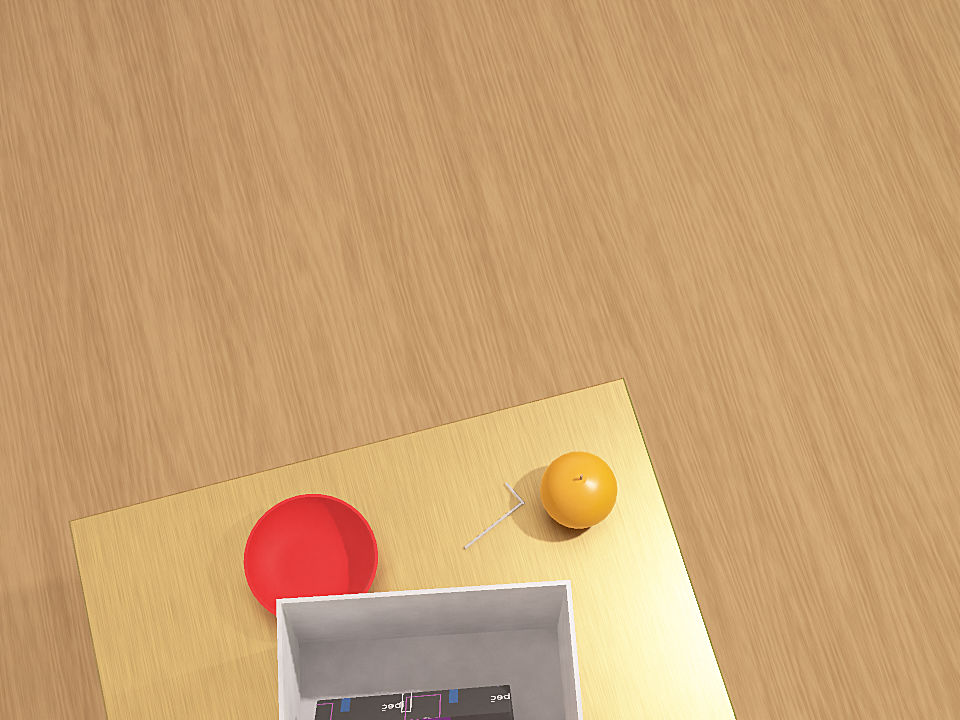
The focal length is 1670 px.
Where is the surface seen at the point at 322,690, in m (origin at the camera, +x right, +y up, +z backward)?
(-0.152, -0.318, -1.610)

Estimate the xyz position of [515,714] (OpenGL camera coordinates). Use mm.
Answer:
(34, -339, -1602)

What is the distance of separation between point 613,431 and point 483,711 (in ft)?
1.156

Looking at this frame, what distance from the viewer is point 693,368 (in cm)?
273.3

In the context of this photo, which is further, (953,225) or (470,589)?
(953,225)

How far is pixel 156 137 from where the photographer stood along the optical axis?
2890 mm

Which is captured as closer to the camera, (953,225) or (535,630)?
(535,630)

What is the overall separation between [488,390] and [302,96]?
638 mm

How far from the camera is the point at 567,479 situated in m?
1.622

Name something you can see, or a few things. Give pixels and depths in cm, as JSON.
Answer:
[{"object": "hex key", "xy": [500, 519], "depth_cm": 167.4}]

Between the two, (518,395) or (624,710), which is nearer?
(624,710)

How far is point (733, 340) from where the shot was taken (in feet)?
9.030

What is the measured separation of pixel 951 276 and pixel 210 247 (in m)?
1.242

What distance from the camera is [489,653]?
5.327 ft

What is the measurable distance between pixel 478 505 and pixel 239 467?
1.055 metres

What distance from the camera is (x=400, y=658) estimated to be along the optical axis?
1622mm

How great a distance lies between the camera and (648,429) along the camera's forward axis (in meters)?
2.693

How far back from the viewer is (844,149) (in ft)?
9.474
